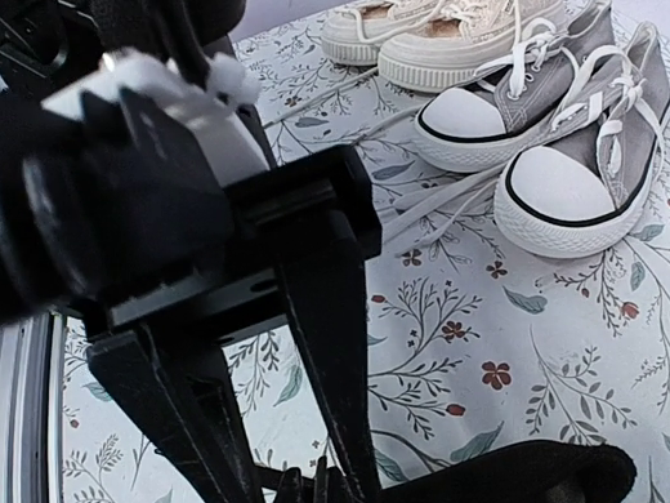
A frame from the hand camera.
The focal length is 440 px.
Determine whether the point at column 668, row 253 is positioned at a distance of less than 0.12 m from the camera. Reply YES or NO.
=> NO
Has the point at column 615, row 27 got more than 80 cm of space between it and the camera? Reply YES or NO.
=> NO
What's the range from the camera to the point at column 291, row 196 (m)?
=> roughly 0.115 m
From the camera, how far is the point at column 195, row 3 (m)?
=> roughly 0.111 m
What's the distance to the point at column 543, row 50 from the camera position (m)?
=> roughly 0.295 m
